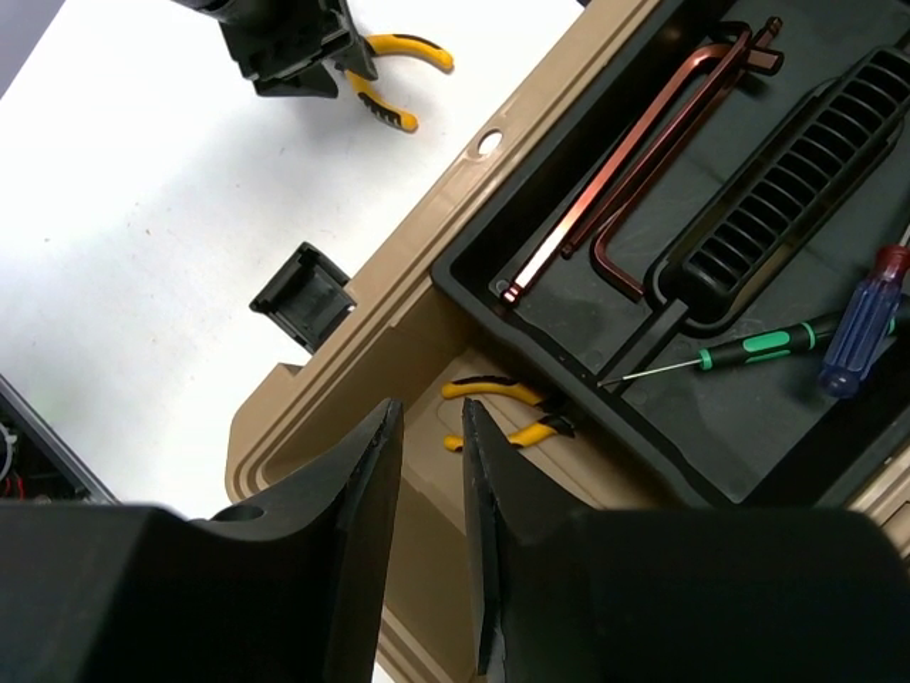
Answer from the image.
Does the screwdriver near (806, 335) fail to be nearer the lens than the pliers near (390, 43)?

no

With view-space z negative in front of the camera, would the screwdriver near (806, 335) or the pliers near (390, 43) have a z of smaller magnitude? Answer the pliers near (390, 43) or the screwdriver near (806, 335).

the screwdriver

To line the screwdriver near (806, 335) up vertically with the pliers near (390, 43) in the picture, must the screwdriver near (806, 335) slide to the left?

yes

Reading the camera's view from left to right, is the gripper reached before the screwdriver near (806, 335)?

yes

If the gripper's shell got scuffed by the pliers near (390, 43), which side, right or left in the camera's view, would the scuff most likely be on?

left

